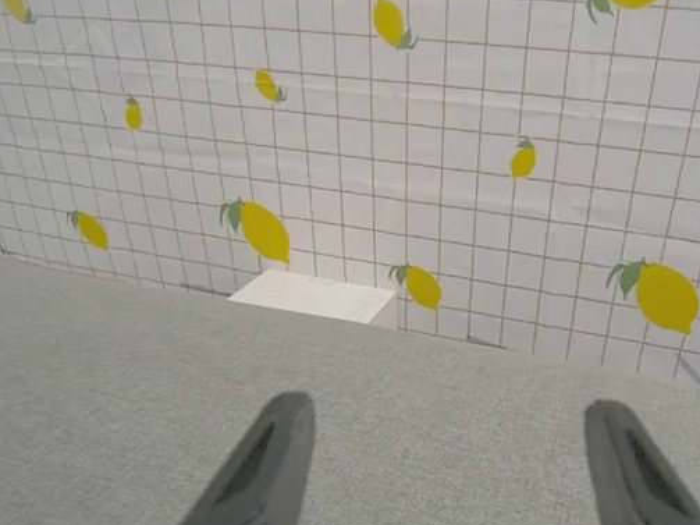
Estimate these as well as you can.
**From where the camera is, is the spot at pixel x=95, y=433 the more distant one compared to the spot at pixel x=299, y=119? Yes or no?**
No.

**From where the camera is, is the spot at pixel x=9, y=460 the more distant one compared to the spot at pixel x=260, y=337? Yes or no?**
No.

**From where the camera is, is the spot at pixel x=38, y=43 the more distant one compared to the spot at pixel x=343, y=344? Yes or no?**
Yes.

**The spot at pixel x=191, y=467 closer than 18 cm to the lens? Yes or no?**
No.

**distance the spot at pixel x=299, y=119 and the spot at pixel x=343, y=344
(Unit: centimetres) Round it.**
58 cm.

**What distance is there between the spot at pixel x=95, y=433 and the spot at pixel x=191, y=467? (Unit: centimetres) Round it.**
6 cm.

